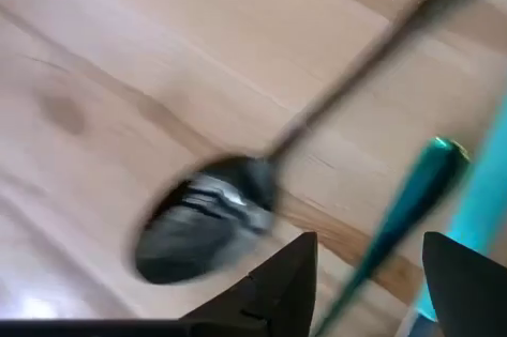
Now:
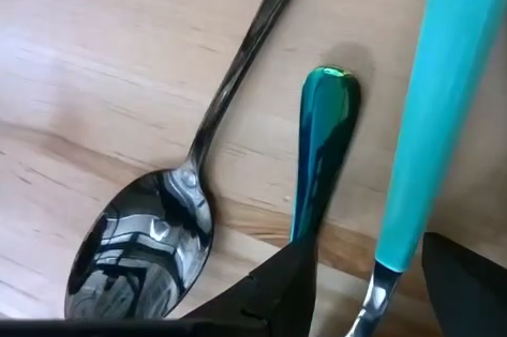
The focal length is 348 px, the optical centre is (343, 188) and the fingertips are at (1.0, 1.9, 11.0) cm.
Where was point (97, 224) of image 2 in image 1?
[170, 187]
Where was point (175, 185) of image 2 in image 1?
[249, 172]
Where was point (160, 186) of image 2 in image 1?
[235, 170]
